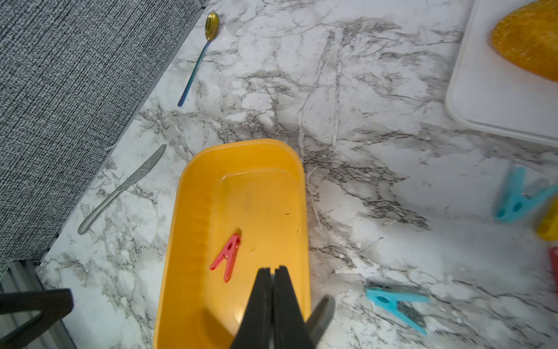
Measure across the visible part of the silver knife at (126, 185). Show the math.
Physical span ≈ 21.7 cm
Opposite edges: (78, 232), (164, 149)
Span in pixels = √((164 - 78)² + (232 - 149)²) = 120 px
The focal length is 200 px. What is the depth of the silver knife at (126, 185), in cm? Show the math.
Distance from the camera = focal length × physical span / span in pixels = 200 × 21.7 / 120 = 36.2 cm
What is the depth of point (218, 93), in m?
0.375
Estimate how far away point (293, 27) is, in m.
0.369
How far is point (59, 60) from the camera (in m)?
0.372
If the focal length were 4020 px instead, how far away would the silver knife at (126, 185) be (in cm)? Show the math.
Distance from the camera = focal length × physical span / span in pixels = 4020 × 21.7 / 120 = 727.0 cm
